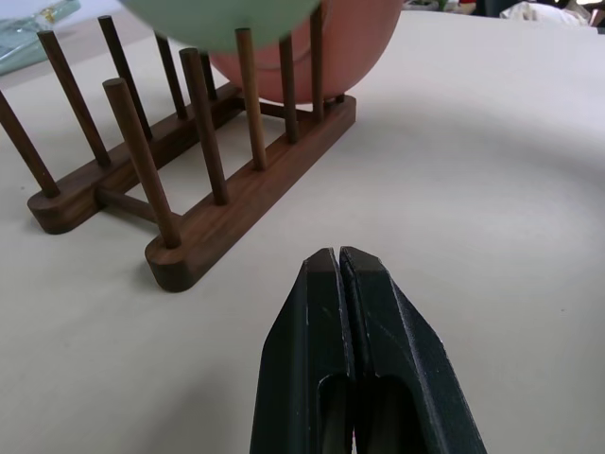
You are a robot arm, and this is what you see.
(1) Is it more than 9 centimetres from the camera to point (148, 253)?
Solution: yep
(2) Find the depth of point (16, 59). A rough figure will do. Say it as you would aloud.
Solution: forty-four centimetres
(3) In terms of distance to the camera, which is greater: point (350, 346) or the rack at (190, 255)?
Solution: the rack at (190, 255)
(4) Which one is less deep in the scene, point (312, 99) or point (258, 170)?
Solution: point (258, 170)
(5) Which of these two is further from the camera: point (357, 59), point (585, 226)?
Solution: point (357, 59)
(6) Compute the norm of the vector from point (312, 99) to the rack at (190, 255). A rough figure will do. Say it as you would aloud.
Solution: fifteen centimetres
